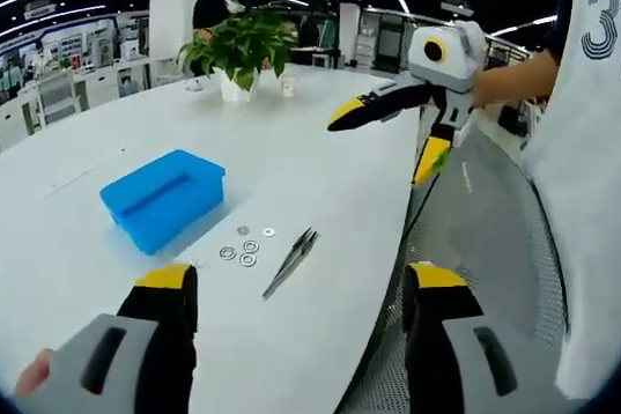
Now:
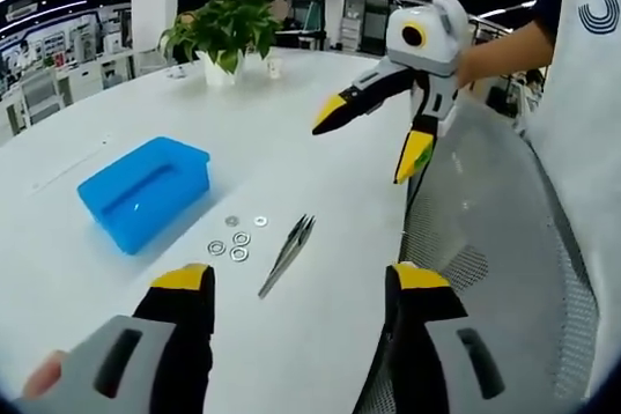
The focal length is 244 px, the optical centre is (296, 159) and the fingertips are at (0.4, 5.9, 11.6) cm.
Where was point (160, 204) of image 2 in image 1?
[177, 211]
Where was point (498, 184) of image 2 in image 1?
[495, 206]
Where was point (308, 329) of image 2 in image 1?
[304, 330]
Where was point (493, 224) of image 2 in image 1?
[486, 245]
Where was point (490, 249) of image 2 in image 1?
[482, 267]
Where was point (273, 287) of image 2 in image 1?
[276, 292]
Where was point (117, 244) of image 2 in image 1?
[136, 245]
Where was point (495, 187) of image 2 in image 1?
[492, 209]
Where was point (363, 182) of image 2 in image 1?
[368, 199]
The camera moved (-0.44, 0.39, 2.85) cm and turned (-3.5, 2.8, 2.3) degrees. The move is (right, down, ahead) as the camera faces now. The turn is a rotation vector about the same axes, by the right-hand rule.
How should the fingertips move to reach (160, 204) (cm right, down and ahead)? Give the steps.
In image 1: (177, 211)
Lens distortion: too large to triangulate
Estimated depth ≈ 24.4 cm
Right of the camera ≈ -15.5 cm
Down from the camera ≈ 5.1 cm
Offset = (right, down, depth) - fingertips = (-15.5, 5.1, 24.4) - (0.4, 5.9, 11.6) = (-15.9, -0.8, 12.8) cm
Would closing now pinch that exact spot? no
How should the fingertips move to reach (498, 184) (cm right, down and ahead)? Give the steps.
In image 1: (495, 206)
Lens distortion: too large to triangulate
Estimated depth ≈ 20.5 cm
Right of the camera ≈ 23.0 cm
Down from the camera ≈ 2.9 cm
Offset = (right, down, depth) - fingertips = (23.0, 2.9, 20.5) - (0.4, 5.9, 11.6) = (22.6, -3.0, 8.9) cm
Would closing now pinch that exact spot? no
